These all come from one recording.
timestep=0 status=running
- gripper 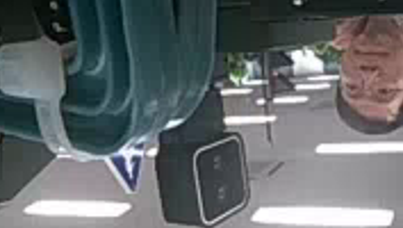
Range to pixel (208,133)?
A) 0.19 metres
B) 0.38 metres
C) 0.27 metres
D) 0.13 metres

C)

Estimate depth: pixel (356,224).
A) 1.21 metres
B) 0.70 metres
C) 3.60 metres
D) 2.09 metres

C)

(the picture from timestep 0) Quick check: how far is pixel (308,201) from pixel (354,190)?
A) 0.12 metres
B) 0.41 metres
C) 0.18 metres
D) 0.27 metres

B)

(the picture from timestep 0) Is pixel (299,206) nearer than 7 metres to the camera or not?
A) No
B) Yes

B)

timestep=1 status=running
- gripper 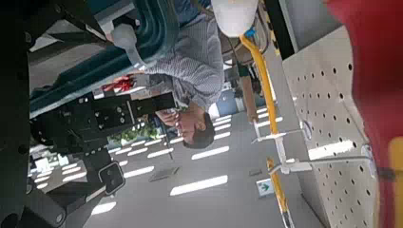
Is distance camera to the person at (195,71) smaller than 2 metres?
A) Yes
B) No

A)

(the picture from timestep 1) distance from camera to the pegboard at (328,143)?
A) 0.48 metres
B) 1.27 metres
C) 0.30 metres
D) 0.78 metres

C)

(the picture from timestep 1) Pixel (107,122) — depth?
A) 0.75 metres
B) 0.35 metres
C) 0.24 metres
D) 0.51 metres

C)

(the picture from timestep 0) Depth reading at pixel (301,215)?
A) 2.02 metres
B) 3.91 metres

B)

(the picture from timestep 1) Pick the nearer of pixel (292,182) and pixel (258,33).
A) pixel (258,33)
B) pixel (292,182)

A)

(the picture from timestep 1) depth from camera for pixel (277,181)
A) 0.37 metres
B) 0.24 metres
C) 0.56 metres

A)

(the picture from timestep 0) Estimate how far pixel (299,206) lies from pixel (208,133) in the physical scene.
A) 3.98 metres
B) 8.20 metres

A)

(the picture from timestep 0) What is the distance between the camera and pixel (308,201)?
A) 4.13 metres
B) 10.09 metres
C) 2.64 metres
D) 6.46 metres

A)

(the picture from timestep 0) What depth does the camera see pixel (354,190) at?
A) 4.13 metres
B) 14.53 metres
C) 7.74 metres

A)

